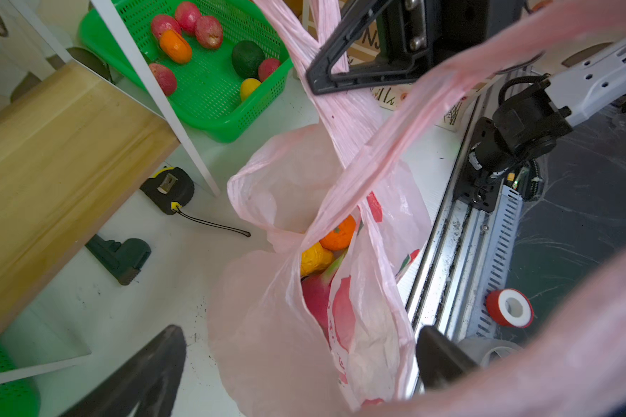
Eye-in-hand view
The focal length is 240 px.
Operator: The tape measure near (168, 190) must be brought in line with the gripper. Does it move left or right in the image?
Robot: right
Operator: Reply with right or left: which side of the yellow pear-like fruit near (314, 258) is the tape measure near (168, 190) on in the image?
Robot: left
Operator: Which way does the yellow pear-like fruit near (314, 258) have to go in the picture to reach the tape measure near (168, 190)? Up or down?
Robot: up
